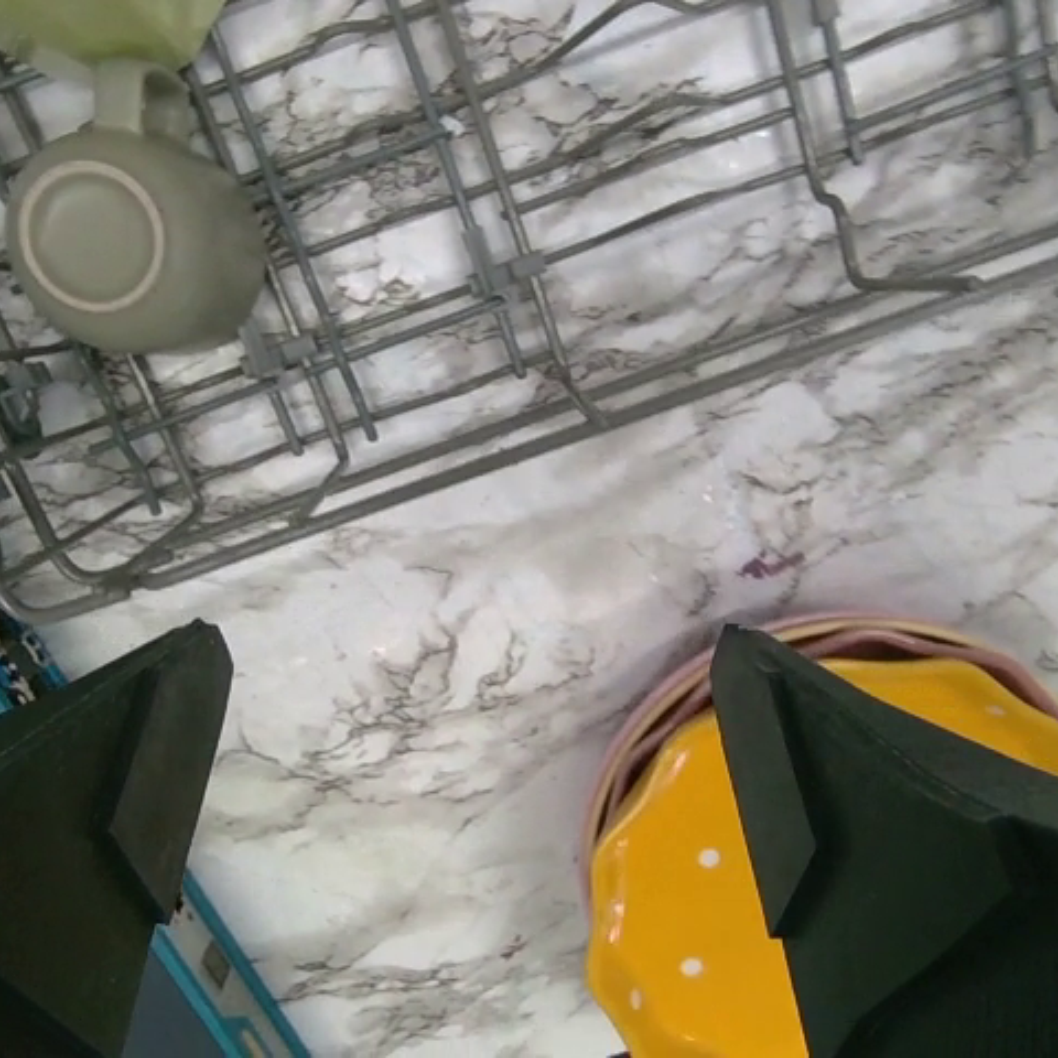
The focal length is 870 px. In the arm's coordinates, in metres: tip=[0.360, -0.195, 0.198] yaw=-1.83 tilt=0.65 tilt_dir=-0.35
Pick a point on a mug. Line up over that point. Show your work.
Mug: pixel (135, 241)
Where the gripper would land: (455, 484)
Error right in the picture ≈ -0.087 m
Error up in the picture ≈ 0.079 m
Picture right, in the arm's axes = (cos(yaw), sin(yaw)) = (cos(-1.83), sin(-1.83)) = (-0.256, -0.967)
Picture up, in the arm's axes = (-sin(yaw), cos(yaw)) = (0.967, -0.256)
Move = error right × picture right + error up × picture up = -0.087 × (-0.256, -0.967) + 0.079 × (0.967, -0.256) = (0.099, 0.064) m
New position = tip + move = (0.360, -0.195) + (0.099, 0.064) = (0.459, -0.131) m
Distance to move = √(0.099² + 0.064²) = 0.118 m
Lined up before moving (within 0.02 m)? 0.118 ≥ 0.02, so no
